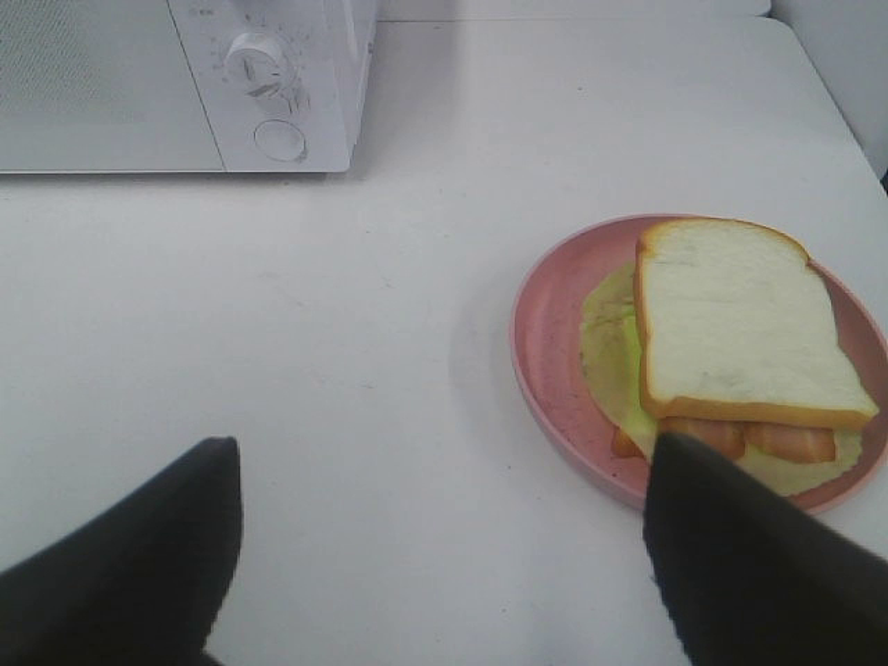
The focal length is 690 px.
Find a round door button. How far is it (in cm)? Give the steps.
Position in the image: (279, 139)
Endpoints: (254, 140), (304, 140)
Size in pixels = 304 − 254 = 50 px
Actual size ≈ 3.6 cm
Distance from the camera = focal length × actual size ÷ size in pixels = 690 × 3.6 ÷ 50 = 49.7 cm
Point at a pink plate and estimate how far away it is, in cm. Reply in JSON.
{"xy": [552, 292], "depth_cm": 44.9}
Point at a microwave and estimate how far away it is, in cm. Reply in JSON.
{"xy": [115, 83], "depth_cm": 46.4}
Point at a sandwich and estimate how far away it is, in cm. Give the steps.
Position in the image: (711, 339)
Endpoints: (604, 411), (832, 314)
Size in pixels = √((832 − 604)² + (411 − 314)²) = 248 px
Actual size ≈ 13.3 cm
Distance from the camera = focal length × actual size ÷ size in pixels = 690 × 13.3 ÷ 248 = 37.0 cm
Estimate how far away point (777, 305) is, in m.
0.38
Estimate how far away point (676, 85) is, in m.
0.61
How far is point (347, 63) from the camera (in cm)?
49.6
